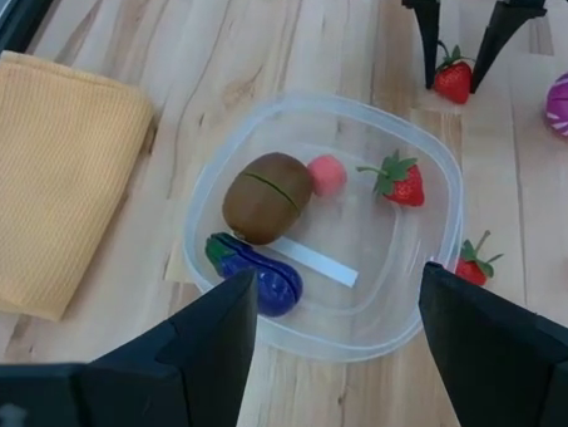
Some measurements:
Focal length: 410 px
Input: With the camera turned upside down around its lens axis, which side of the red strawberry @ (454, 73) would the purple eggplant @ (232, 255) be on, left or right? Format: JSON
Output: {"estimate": "right"}
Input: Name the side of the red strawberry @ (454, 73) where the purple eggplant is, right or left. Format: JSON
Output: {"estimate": "left"}
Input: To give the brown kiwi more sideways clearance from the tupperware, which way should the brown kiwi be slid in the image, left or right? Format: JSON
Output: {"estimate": "left"}
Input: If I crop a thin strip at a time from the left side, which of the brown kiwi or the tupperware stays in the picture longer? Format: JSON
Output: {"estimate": "the tupperware"}
